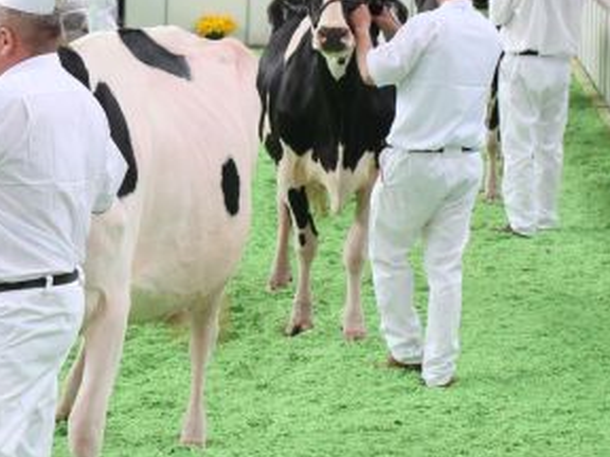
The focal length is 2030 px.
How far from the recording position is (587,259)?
12652 millimetres

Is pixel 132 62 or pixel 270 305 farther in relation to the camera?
pixel 270 305

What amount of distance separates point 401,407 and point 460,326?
5.53 feet

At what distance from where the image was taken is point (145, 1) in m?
27.9

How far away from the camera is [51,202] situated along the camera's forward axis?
17.9 feet

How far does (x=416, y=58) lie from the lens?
348 inches

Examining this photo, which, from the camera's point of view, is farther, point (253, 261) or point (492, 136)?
point (492, 136)

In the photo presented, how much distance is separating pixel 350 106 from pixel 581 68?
15077mm

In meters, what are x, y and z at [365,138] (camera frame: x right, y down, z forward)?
(0.31, -0.46, 10.37)

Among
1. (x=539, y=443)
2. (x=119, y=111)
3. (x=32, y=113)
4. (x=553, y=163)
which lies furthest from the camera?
(x=553, y=163)

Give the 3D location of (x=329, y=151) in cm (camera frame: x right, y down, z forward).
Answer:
(12, -40, 1035)

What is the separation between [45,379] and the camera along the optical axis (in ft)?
18.1

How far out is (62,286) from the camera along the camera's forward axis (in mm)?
5521

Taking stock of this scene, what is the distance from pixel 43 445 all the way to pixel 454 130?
369 centimetres

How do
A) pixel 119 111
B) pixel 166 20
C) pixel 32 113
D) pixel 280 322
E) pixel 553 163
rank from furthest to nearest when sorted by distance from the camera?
pixel 166 20 > pixel 553 163 > pixel 280 322 > pixel 119 111 > pixel 32 113

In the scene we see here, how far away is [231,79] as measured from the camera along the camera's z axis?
8030 mm

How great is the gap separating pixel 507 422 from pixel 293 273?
364 centimetres

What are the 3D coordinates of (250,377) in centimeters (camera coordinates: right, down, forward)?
(-25, 69, 939)

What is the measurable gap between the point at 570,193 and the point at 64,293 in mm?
10188

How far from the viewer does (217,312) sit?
7.84m

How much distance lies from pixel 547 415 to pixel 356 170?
7.02 ft

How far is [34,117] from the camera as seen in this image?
5387mm

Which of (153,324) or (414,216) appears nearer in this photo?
(414,216)
